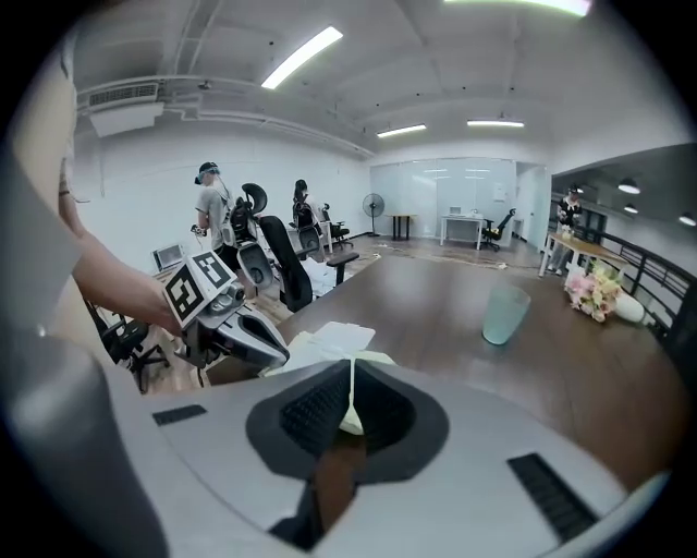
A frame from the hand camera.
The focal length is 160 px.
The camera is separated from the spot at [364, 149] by 3.97 meters.
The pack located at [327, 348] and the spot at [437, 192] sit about 5.15 meters from each other.
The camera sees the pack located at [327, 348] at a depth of 0.24 meters.
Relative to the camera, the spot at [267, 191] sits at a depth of 2.74 meters.
